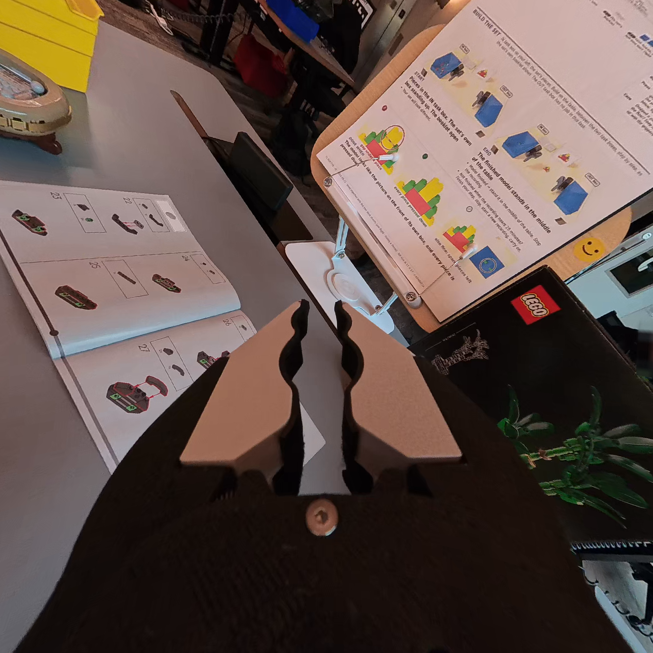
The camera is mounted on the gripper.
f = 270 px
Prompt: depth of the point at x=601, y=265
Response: About 306.1 cm.

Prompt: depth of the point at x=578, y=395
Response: About 20.5 cm.

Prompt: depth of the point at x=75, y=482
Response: About 18.8 cm.

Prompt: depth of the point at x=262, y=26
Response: About 175.1 cm.

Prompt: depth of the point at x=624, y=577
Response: About 229.6 cm.

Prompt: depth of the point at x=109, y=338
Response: About 24.0 cm.

